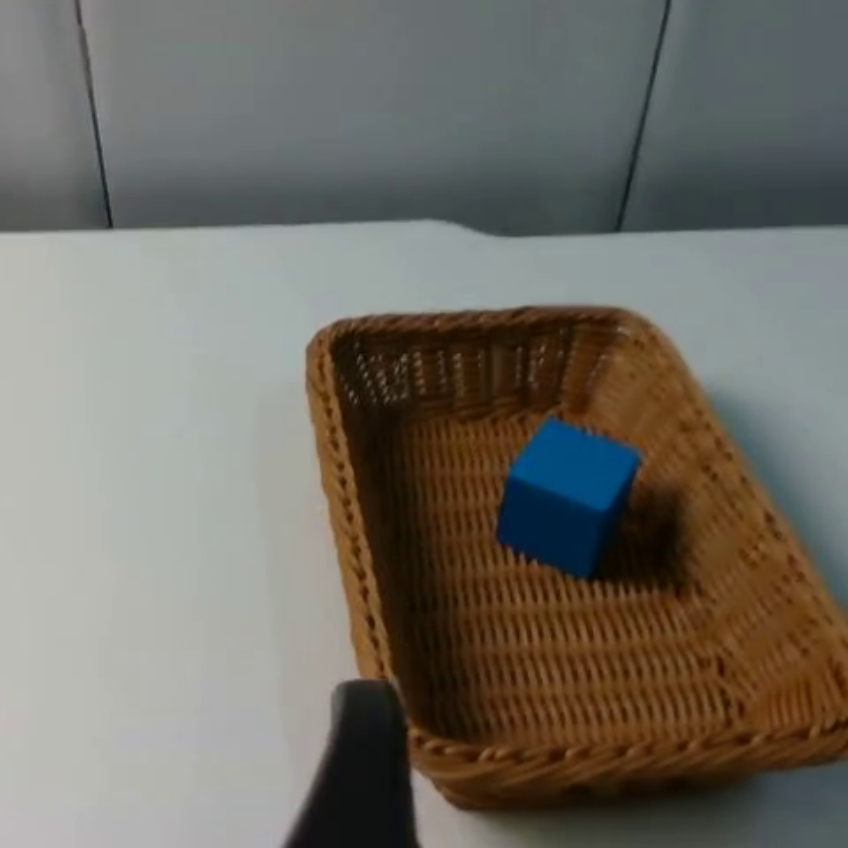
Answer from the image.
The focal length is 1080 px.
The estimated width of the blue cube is 0.053m.
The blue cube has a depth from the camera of 0.508m.
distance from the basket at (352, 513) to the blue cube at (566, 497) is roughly 0.101m
